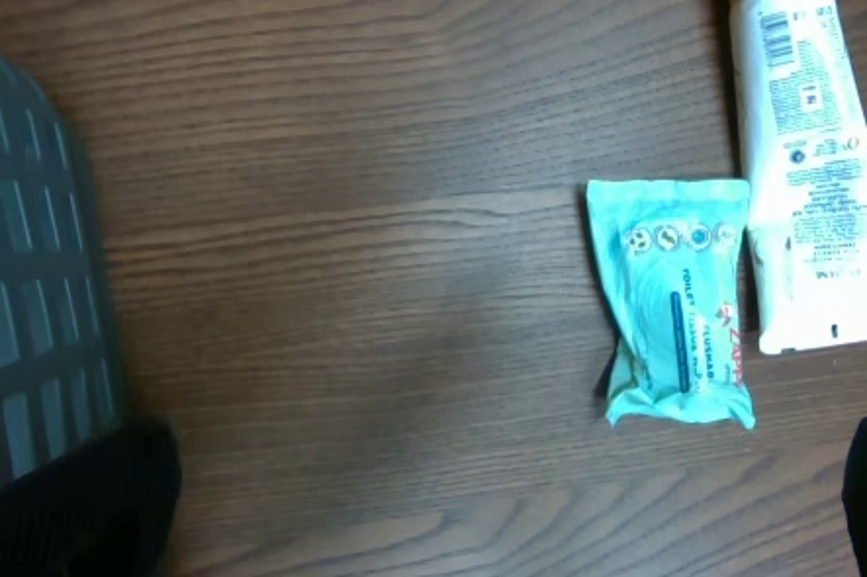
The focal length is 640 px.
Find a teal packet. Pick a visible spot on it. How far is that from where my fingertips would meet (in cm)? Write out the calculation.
Where the fingertips would meet: pixel (496, 451), depth ≈ 9.5 cm
Teal packet: pixel (666, 223), depth ≈ 32.4 cm
Ahead = object depth - fingertip depth = 32.4 - 9.5 = 22.9 cm
Right of the fingertips ≈ 8.4 cm
Down from the fingertips ≈ -3.5 cm
Distance = √(ahead² + right² + down²) = √(22.9² + 8.4² + (-3.5)²) = 24.6 cm
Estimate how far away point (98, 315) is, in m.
0.29
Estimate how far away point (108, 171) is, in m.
0.32
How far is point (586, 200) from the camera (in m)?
0.34
